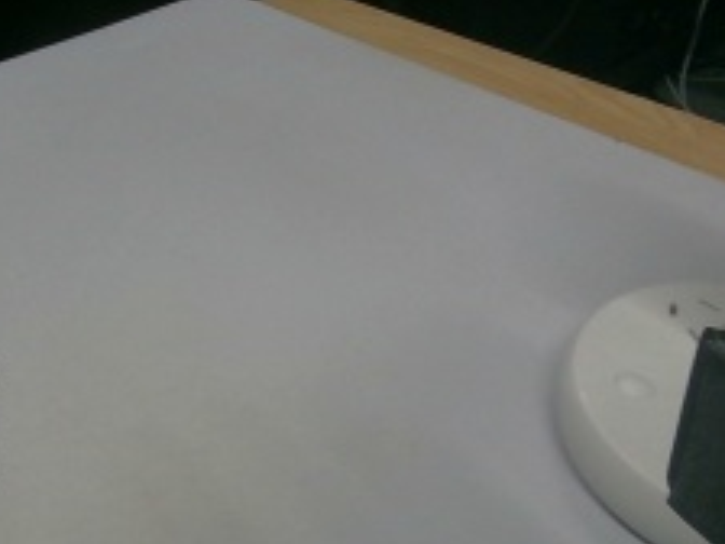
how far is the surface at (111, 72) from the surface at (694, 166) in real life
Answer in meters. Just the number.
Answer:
0.393
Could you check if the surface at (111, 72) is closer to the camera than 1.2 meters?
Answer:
yes
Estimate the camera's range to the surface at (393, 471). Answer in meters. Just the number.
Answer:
0.254
